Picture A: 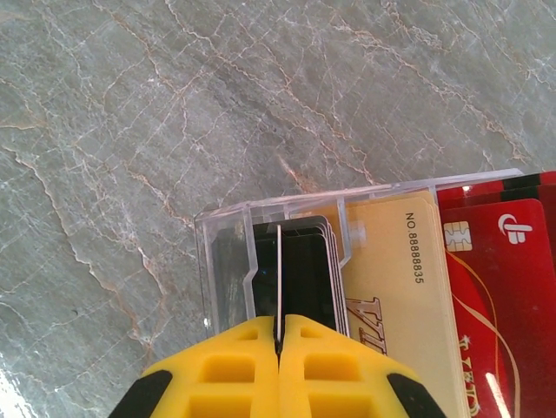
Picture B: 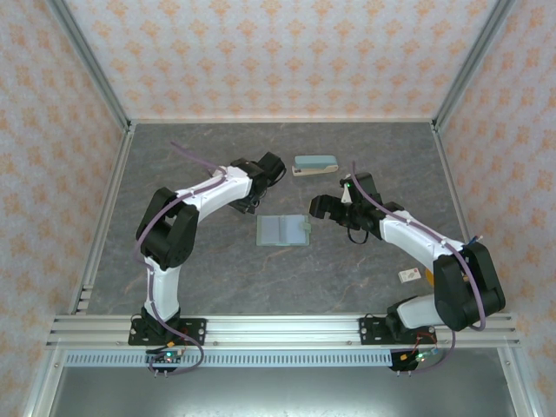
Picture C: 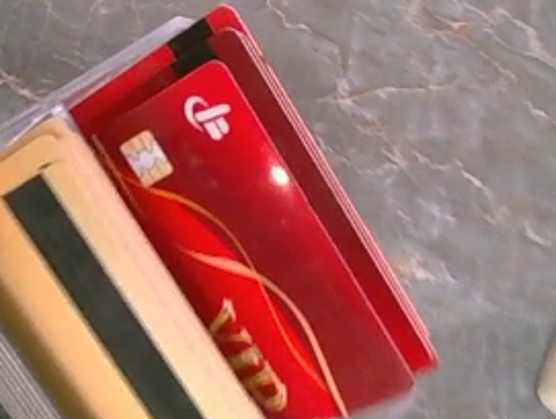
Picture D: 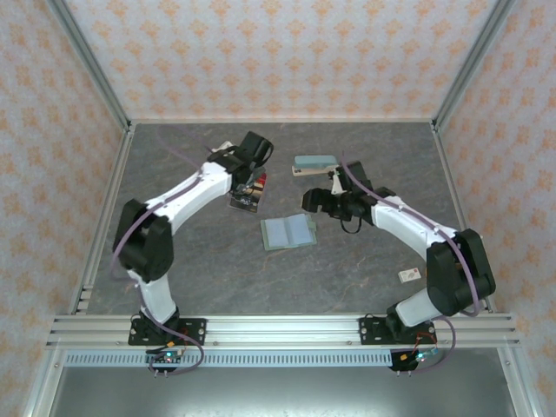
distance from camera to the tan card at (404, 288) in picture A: 122 millimetres
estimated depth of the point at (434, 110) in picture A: 192 millimetres
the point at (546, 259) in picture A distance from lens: 114 millimetres
